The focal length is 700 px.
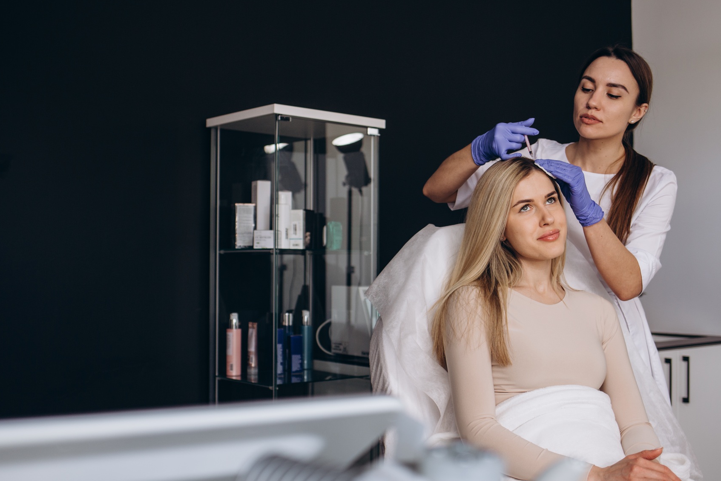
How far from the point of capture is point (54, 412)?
2.24m

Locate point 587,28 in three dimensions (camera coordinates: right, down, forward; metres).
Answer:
(1.32, -1.23, 4.05)

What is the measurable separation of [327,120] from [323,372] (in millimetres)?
925

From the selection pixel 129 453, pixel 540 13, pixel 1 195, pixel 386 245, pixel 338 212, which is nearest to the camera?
pixel 129 453

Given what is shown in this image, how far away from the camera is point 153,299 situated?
8.11 feet

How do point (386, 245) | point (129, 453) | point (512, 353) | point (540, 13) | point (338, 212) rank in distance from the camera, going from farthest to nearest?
point (540, 13) > point (386, 245) > point (338, 212) > point (512, 353) > point (129, 453)

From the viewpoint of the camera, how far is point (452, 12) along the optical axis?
3453 mm

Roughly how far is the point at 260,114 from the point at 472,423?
1.35 metres

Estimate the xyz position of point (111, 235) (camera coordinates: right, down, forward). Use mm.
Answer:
(-847, -16, 2375)

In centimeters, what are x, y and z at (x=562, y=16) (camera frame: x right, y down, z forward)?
(114, -126, 393)

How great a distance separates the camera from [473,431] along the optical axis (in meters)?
1.54

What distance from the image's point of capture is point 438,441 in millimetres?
1644

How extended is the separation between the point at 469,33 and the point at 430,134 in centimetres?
61

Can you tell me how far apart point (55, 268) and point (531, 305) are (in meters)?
1.51

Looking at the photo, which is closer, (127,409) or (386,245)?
(127,409)

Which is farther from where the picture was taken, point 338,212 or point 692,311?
point 692,311

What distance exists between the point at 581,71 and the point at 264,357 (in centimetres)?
143

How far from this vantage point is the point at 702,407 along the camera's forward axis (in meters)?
3.22

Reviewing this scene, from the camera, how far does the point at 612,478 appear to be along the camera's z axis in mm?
1402

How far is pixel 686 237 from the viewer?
3.71 meters

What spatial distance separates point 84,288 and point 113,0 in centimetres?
99

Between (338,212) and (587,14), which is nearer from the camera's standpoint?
(338,212)

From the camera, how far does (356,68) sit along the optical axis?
3080 millimetres
